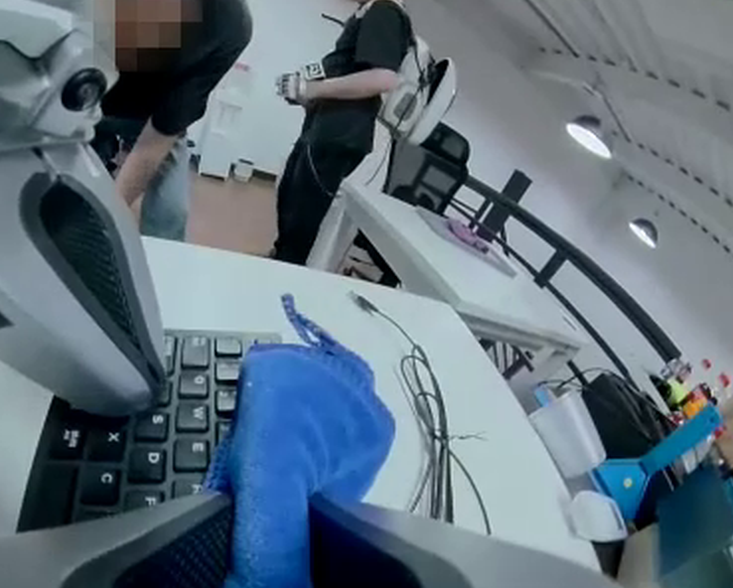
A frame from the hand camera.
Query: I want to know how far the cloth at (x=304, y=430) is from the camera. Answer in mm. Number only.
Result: 99
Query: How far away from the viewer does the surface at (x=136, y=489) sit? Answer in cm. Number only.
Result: 7.7
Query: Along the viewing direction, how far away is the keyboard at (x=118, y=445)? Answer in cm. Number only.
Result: 8.6
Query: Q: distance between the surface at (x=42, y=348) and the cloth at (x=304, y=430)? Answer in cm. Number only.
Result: 9.1
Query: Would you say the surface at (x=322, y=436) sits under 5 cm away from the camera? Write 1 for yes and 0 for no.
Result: 0
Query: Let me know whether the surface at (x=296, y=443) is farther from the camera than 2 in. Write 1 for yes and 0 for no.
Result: 1
